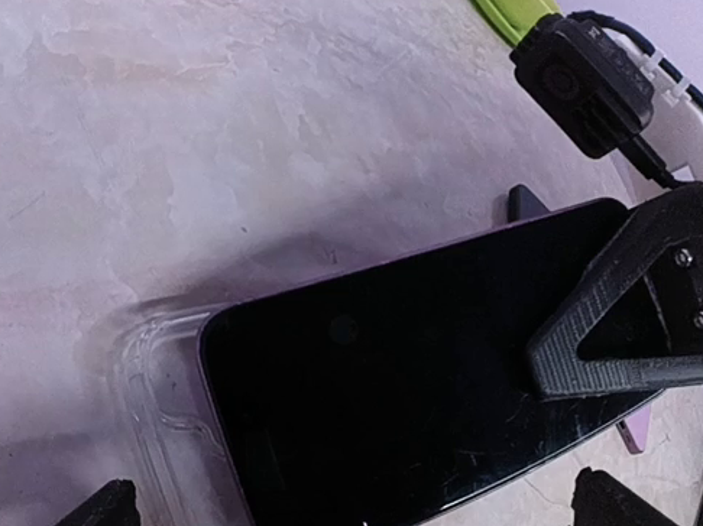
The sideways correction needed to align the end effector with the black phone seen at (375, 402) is 0.5 cm right.
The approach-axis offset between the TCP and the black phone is 3.3 cm.
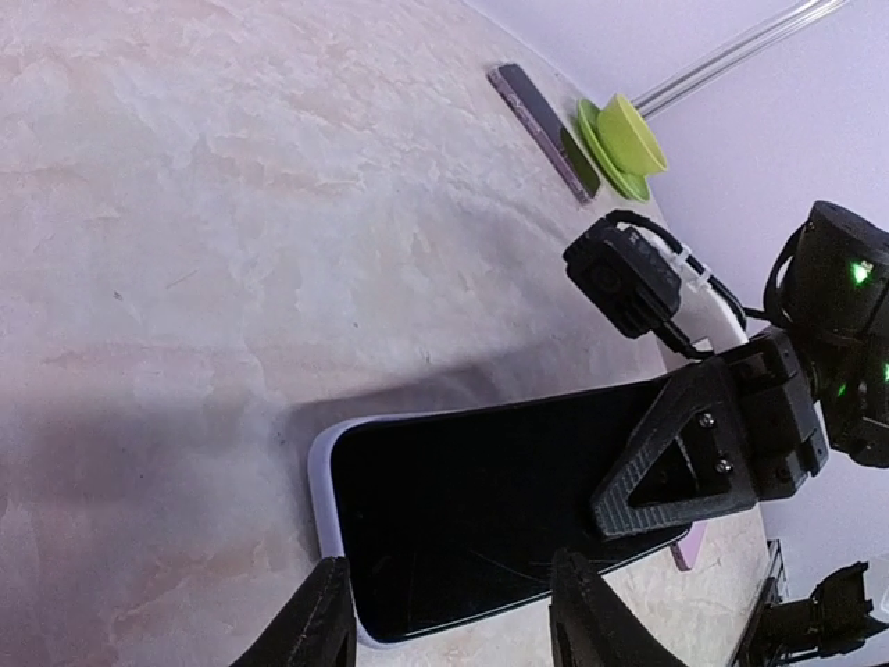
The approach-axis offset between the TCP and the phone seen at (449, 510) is 4.7 cm.
